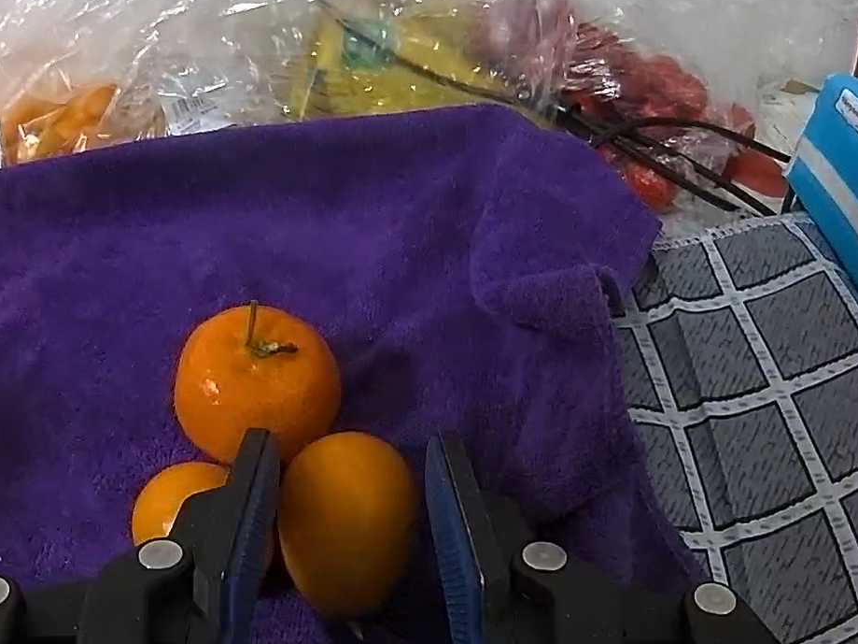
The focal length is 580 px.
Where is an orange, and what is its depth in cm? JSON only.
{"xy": [255, 366], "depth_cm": 13.3}
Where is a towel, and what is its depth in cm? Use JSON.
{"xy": [462, 252], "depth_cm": 19.5}
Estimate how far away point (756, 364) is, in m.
0.149
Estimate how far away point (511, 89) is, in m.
0.224
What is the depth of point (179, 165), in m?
0.232
